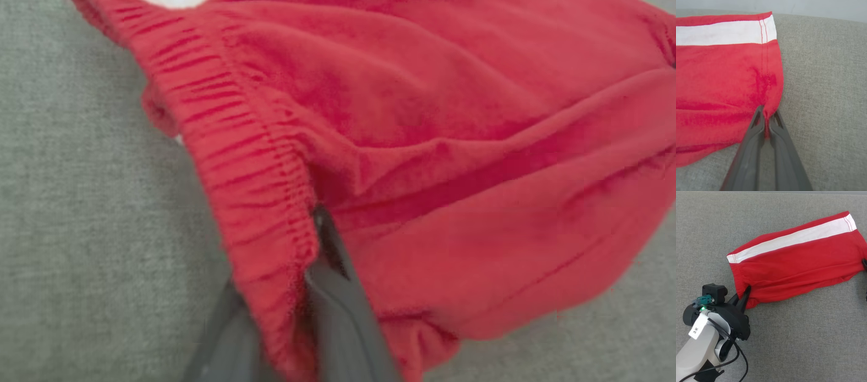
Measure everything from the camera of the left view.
What distance separates pixel x=268, y=291 from pixel x=560, y=90? (Unit: m) Return JSON. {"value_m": 0.138}
camera to pixel x=300, y=256 distance pls
(Unit: m) Return JSON. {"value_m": 0.078}
I need the actual distance from pixel x=96, y=143 to pixel x=300, y=256, not the on-screen one. (Unit: m) Return JSON. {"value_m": 0.058}
Which of pixel x=268, y=291 and pixel x=560, y=90 is at the greater distance from the camera? Return JSON. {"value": "pixel x=560, y=90"}
What's the depth of pixel x=448, y=231 in this frame? (Unit: m) Return JSON. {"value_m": 0.109}
Checking: how far is pixel x=23, y=154 from my camera right now? (Unit: m) Return JSON. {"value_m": 0.085}
If you measured straight from pixel x=23, y=154 to pixel x=284, y=296 with a ruler, what would you get? (Unit: m) Return JSON. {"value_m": 0.068}
How far from the camera would you say pixel x=284, y=296 is? (Unit: m) Return JSON. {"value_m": 0.074}
